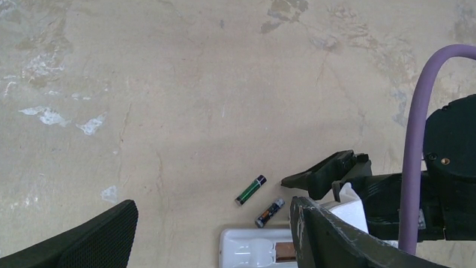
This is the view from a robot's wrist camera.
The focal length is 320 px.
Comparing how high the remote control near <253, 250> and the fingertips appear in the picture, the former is lower.
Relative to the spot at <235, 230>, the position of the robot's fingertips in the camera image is higher.
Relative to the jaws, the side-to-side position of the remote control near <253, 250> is 28 millimetres to the right.
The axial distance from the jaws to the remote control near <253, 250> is 66 millimetres.
